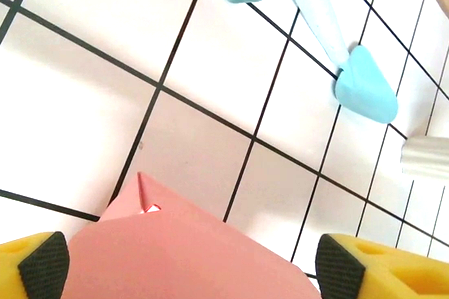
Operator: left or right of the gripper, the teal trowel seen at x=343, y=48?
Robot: right
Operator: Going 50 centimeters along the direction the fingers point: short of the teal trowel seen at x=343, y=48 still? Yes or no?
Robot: No
